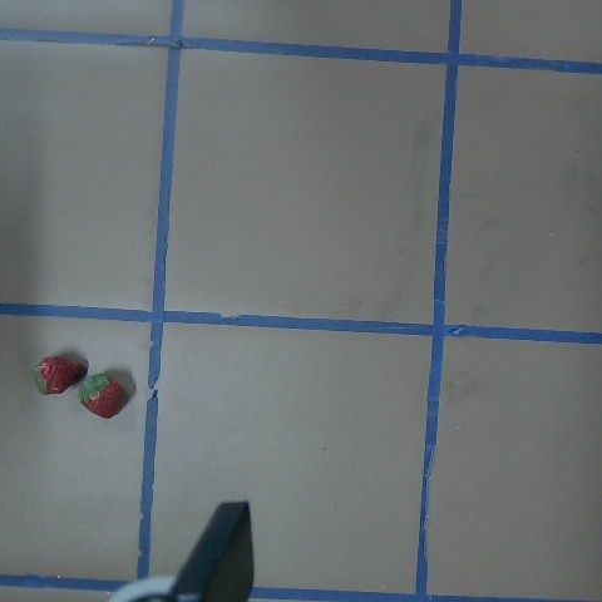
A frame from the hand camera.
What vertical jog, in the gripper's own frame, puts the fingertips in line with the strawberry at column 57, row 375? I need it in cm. Down 3.5cm.
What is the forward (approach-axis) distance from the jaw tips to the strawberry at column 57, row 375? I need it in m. 0.316m.
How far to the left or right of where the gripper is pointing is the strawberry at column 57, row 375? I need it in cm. Left 28.3cm.
